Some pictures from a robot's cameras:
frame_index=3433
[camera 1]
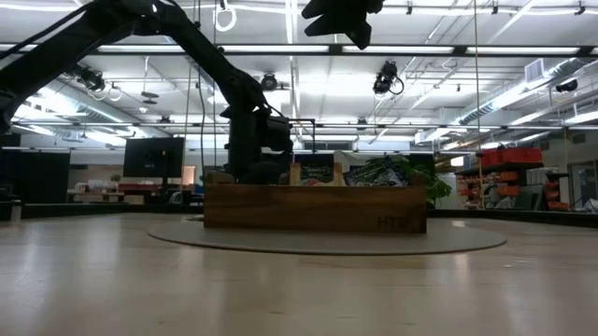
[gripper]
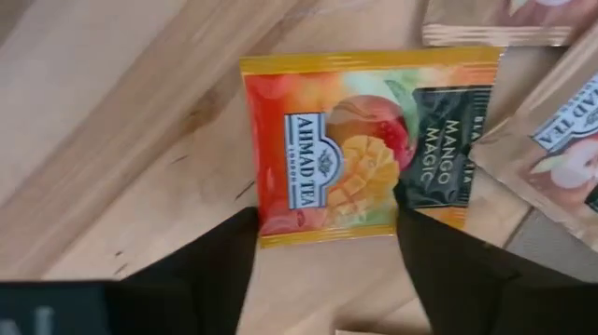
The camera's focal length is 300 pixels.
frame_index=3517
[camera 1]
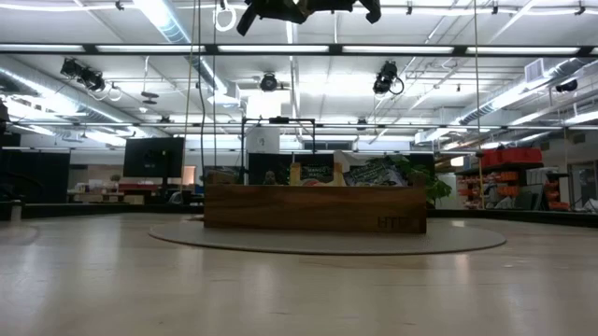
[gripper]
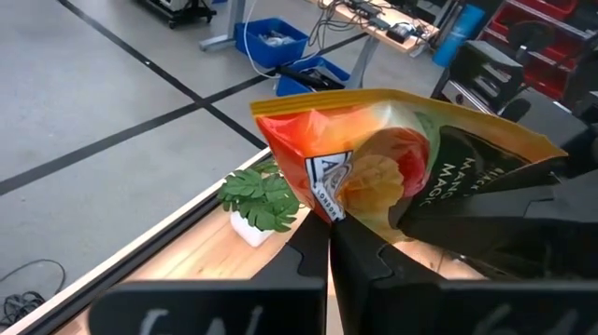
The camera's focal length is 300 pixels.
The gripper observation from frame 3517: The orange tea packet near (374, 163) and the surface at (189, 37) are 296.6 cm apart.
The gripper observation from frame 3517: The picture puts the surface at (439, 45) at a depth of 396.0 cm.
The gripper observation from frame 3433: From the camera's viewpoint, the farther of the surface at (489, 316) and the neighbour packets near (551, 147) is the neighbour packets near (551, 147).
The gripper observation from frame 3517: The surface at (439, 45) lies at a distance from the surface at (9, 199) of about 444.8 cm.
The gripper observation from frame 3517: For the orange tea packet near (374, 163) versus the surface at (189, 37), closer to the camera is the orange tea packet near (374, 163).
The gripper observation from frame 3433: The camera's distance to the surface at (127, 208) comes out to 9.2 cm.
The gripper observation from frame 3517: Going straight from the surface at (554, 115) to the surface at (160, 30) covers 300.5 cm.
